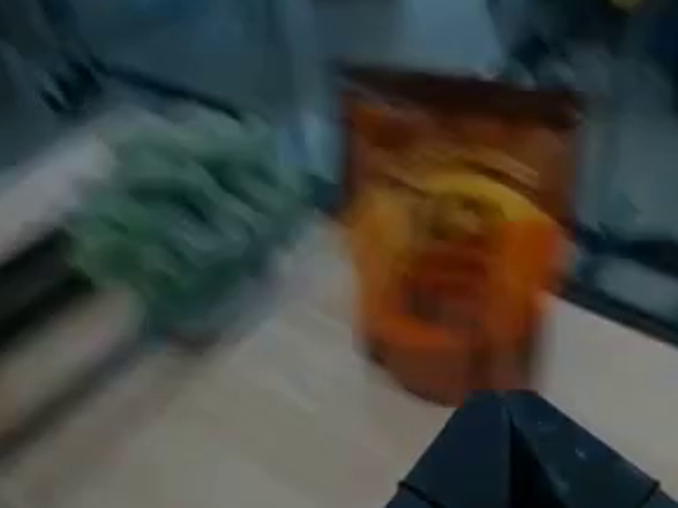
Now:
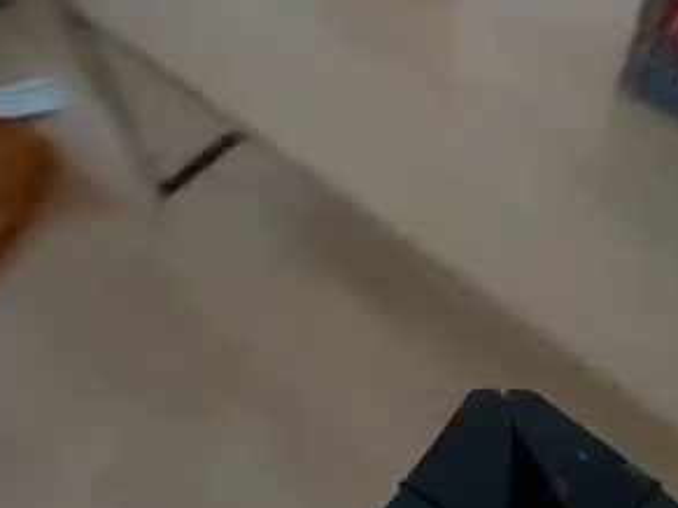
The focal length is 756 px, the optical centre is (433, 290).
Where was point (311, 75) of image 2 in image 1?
out of view
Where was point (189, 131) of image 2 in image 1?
out of view
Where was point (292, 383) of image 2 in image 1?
out of view
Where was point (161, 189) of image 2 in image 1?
out of view
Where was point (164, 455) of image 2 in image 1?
out of view
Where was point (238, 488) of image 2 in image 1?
out of view
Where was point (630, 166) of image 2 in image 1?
out of view
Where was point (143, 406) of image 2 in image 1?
out of view
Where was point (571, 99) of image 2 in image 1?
out of view
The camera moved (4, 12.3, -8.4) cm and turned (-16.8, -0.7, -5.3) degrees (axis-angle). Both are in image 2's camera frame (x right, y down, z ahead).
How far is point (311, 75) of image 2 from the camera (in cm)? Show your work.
Same point in image 1: out of view, so can't triangulate
Estimated depth ≈ 33.5 cm
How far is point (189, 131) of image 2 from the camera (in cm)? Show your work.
Same point in image 1: out of view, so can't triangulate
Estimated depth ≈ 50.8 cm
